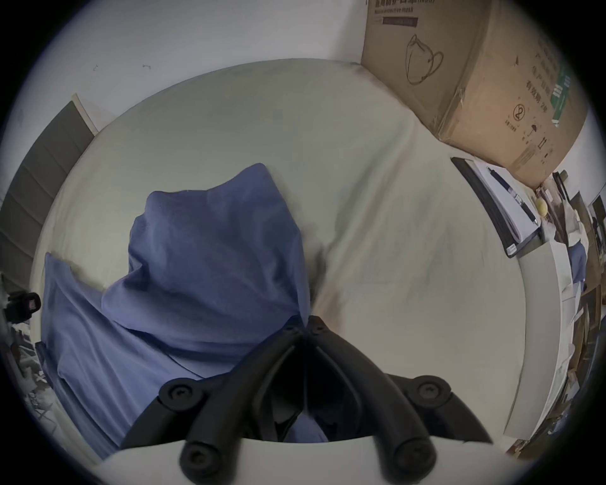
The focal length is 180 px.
1. Need the farther of point [314, 306] and point [413, 233] from the camera.
Point [413, 233], it's more distant.
2. Find the depth of point [162, 251]. Use centimetres.
Approximately 12.0 cm.
3. Estimate the camera's range to point [196, 128]. Use centimetres.
Roughly 20.3 cm.
4. depth of point [234, 154]
Use centimetres.
17.0 cm or so.
